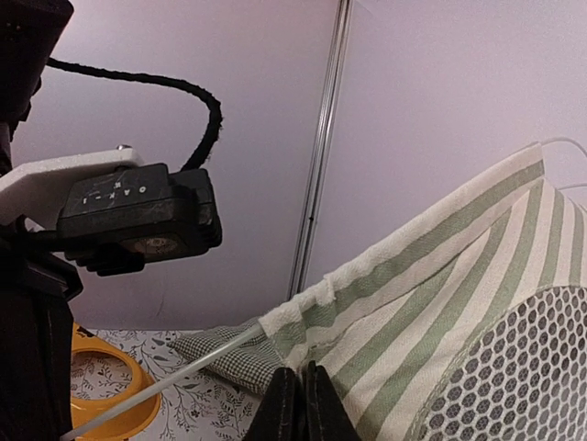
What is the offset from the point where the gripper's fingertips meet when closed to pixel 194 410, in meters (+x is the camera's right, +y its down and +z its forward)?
(-0.153, 0.238, 0.305)

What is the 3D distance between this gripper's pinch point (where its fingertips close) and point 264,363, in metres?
0.40

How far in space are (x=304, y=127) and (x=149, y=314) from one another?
0.61 metres

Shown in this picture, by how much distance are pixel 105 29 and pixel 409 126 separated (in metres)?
0.68

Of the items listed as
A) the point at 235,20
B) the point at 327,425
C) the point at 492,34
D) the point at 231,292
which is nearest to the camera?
the point at 327,425

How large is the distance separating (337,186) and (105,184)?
0.71 meters

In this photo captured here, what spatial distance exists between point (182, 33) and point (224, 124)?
0.783ft

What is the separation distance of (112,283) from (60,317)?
61.5 cm

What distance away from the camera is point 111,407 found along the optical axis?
0.31m

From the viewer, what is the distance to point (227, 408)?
419 mm

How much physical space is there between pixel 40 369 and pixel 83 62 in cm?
66.5

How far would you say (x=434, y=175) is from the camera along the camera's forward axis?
53.7 centimetres

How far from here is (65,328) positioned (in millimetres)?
97

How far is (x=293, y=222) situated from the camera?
0.83 metres

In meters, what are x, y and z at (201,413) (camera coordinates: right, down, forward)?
(-0.140, 0.292, 0.393)

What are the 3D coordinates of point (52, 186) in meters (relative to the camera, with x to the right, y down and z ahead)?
(-0.082, -0.011, 0.084)

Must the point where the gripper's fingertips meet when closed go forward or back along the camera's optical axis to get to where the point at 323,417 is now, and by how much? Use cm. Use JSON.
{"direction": "back", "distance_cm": 2.9}

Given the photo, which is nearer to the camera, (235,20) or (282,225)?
(235,20)

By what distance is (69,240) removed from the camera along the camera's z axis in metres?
0.08

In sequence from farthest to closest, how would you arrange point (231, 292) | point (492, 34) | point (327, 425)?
1. point (231, 292)
2. point (492, 34)
3. point (327, 425)

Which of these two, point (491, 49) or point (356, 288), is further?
point (491, 49)

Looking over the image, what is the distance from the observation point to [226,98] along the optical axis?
673 millimetres

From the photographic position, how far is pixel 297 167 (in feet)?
2.63

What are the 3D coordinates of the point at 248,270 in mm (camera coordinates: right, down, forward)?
(-118, 131, 784)

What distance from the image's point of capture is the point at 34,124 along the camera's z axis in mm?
467

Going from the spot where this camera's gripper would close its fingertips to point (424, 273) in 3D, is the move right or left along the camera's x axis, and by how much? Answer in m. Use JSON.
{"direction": "right", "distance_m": 0.050}

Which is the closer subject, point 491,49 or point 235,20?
point 491,49
